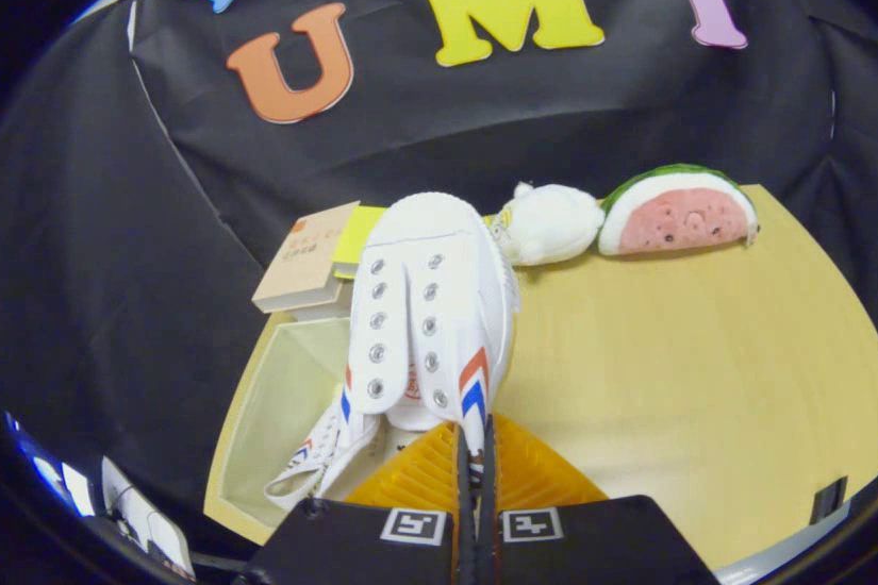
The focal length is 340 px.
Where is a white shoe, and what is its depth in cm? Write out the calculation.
Pixel: (437, 293)
Edges: (352, 307), (510, 345)
Apparent size = √((510 − 352)² + (345 − 307)²) = 163 px
Physical size ≈ 7.5 cm
Distance from the camera = focal length × physical size ÷ apparent size = 340 × 7.5 ÷ 163 = 15.6 cm
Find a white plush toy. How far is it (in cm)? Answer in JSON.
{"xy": [546, 223], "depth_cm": 50.7}
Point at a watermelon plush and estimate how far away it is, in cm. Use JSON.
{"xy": [678, 207], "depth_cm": 45.0}
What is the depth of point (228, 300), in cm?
78.7
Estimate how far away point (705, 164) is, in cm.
64.2
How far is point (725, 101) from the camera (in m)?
0.508
